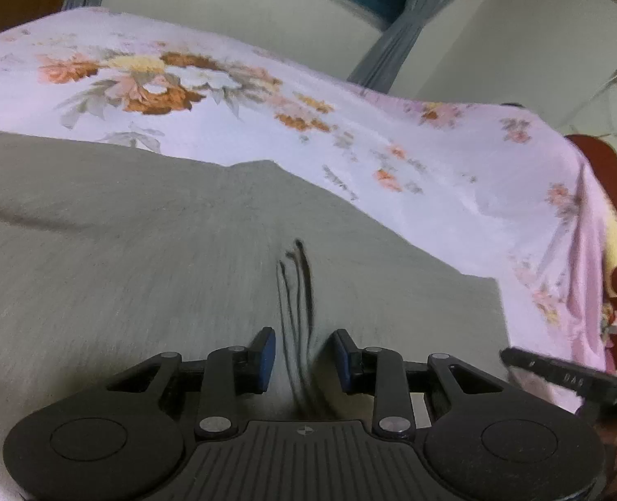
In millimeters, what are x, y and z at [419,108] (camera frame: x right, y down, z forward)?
(407, -526, 993)

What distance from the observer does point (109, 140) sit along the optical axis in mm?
216

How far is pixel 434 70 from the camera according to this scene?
188.9cm

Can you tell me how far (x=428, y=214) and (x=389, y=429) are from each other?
0.437m

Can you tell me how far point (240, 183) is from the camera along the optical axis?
0.230 m

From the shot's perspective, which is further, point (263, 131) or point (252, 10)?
point (252, 10)

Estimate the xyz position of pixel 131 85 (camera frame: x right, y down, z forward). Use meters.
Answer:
(-0.219, -0.210, 0.299)

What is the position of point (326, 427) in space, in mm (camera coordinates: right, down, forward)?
(4, 39, 61)

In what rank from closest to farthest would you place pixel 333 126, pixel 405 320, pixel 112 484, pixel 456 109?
pixel 112 484 < pixel 405 320 < pixel 333 126 < pixel 456 109

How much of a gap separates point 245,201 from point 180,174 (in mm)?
52

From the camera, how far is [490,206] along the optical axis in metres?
0.679

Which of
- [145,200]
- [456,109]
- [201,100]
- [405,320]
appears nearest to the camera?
[145,200]

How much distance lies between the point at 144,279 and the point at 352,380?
0.356ft

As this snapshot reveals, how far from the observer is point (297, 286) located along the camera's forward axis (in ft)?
0.580

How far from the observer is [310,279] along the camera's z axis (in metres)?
0.183

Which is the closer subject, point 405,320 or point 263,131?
point 405,320

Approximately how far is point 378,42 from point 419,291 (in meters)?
2.044

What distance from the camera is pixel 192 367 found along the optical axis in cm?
9.1

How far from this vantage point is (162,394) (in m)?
0.068

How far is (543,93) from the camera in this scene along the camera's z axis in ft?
3.700

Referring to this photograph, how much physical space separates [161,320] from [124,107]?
10.50 inches

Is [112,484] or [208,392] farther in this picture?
[208,392]

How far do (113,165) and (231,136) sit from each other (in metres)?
0.162
